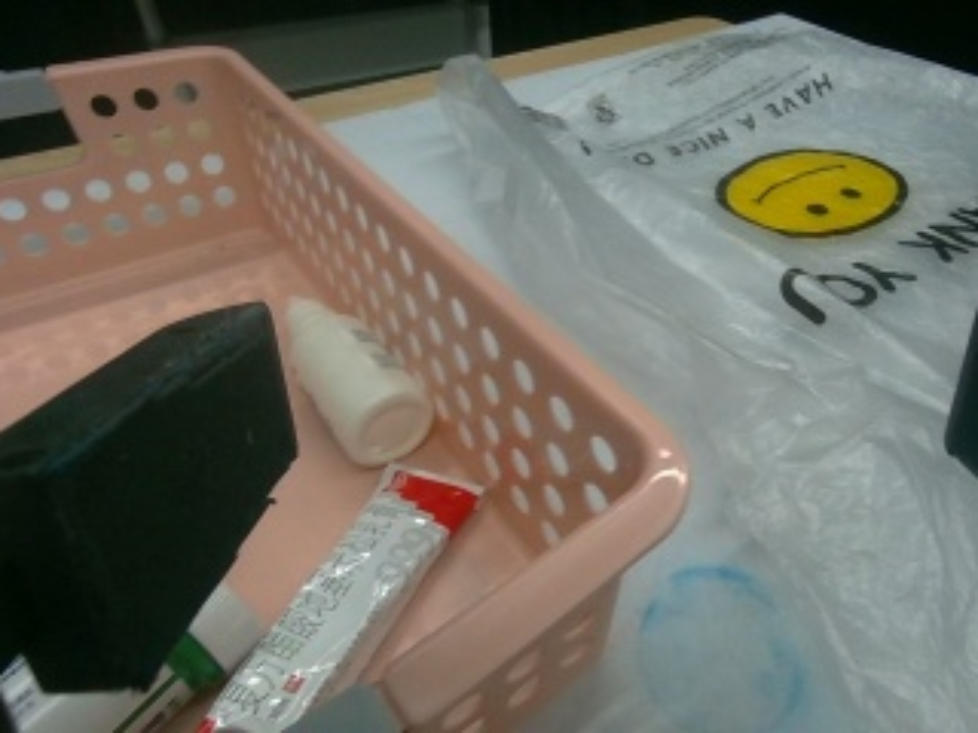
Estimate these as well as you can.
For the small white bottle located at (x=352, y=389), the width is 29 millimetres.
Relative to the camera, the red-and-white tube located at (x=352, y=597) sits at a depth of 173 millimetres.
